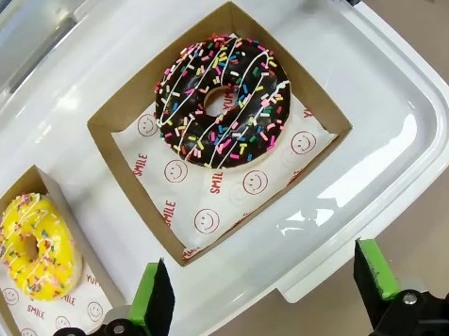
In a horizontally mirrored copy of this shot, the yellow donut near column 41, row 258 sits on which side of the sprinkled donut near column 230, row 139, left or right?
Right

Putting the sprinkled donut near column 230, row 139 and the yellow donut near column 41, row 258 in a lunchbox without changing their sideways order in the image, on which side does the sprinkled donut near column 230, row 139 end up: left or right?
Right

